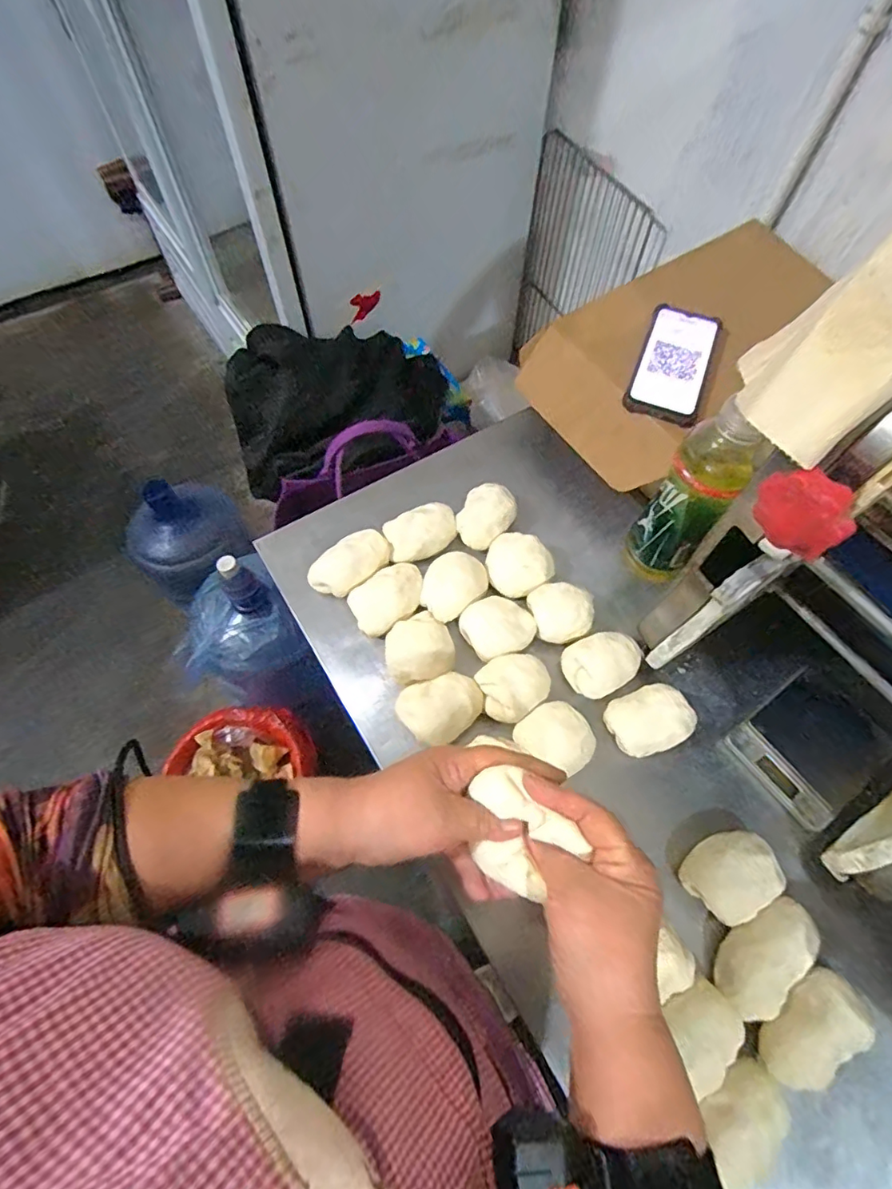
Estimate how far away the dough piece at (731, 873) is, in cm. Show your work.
Edge pixels: (704, 839), (763, 909)
Real size across the line of sight ≈ 7.7 cm
Apparent size = √((763 − 704)² + (909 − 839)²) = 92 px
Focal length ≈ 540 px
Depth = focal length × real size / apparent size = 540 × 7.7 / 92 = 45.2 cm
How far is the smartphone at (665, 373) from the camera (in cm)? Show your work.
Edge pixels: (690, 311), (657, 418)
Real size across the line of sight ≈ 12.8 cm
Apparent size = √((690 − 657)² + (418 − 311)²) = 112 px
Depth = focal length × real size / apparent size = 540 × 12.8 / 112 = 61.7 cm
